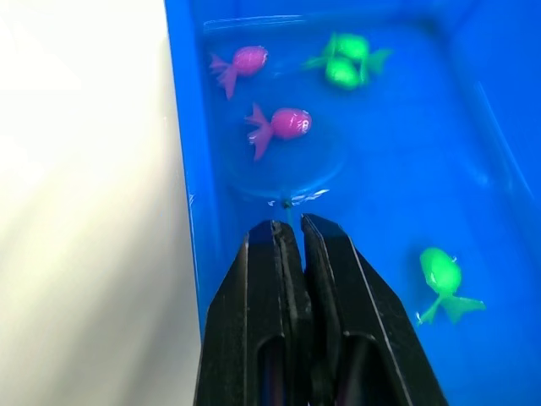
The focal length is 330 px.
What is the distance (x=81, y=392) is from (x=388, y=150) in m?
0.210

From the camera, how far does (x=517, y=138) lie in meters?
0.189

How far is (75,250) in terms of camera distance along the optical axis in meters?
0.186

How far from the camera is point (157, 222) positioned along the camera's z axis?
0.636 ft

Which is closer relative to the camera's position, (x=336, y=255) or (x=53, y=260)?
(x=336, y=255)

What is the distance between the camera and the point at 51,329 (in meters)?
0.172

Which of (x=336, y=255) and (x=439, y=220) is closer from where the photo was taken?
(x=336, y=255)

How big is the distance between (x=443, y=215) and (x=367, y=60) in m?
0.109

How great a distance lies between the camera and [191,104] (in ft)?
0.417

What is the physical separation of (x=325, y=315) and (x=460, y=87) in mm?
215

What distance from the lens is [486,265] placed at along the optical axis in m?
0.175

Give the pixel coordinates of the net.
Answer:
(284, 161)

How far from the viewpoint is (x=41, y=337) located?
0.170 m

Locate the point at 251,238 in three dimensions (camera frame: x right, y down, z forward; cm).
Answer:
(-0.4, 0.9, 7.7)

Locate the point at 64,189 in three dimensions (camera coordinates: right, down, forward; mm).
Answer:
(-124, -7, 199)

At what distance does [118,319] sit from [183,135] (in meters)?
0.114

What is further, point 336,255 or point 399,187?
point 399,187

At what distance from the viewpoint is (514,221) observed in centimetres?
18.7
